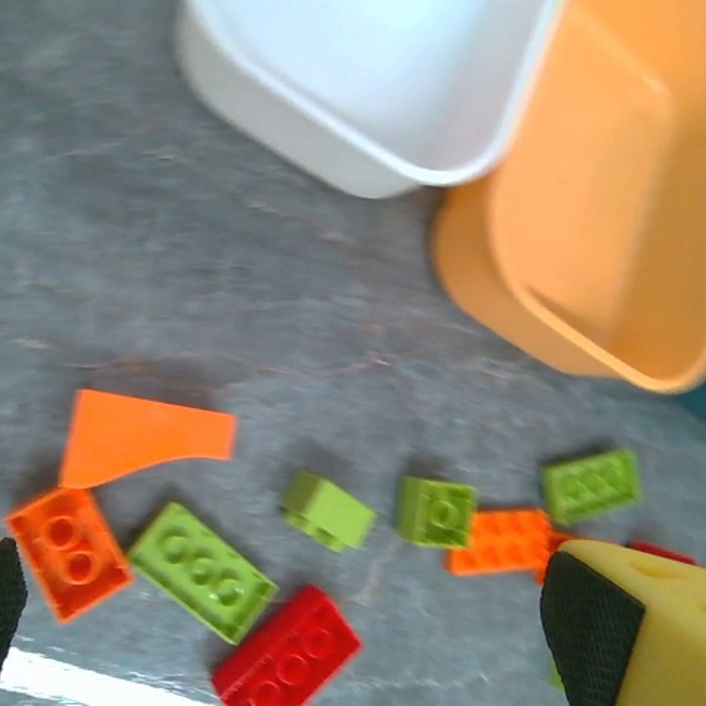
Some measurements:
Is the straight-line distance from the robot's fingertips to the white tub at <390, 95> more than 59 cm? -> No.
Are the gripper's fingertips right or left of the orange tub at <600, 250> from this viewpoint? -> Left.
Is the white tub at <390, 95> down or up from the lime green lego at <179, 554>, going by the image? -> Up.
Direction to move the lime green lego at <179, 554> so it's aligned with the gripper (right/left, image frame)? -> Right.
